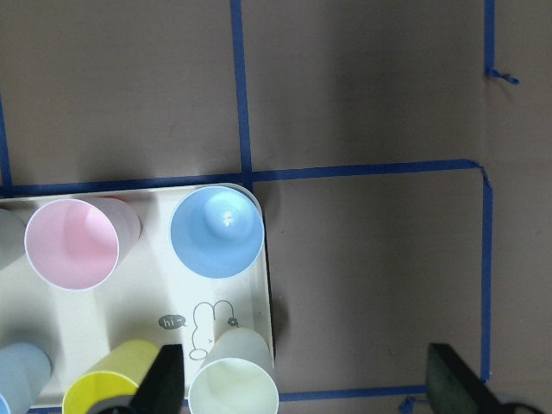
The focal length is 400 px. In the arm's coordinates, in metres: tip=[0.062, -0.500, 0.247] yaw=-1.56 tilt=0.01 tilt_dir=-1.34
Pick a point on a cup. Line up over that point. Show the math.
Cup: at (78, 239)
Where the gripper would land: (288, 238)
Offset right in the picture ~ -0.200 m
Offset up in the picture ~ 0.009 m
Picture right, in the arm's axes = (cos(yaw), sin(yaw)) = (cos(-1.56), sin(-1.56)) = (0.011, -1.000)
Picture up, in the arm's axes = (-sin(yaw), cos(yaw)) = (1.000, 0.011)
Move = offset right * picture right + offset up * picture up = -0.200 * (0.011, -1.000) + 0.009 * (1.000, 0.011) = (0.007, 0.200) m
Target = tip + move = (0.062, -0.500) + (0.007, 0.200) = (0.069, -0.300) m
Distance to move = sqrt(0.007**2 + 0.200**2) = 0.200 m
Lined up before the move (within 0.02 m)? 0.200 >= 0.02, so no
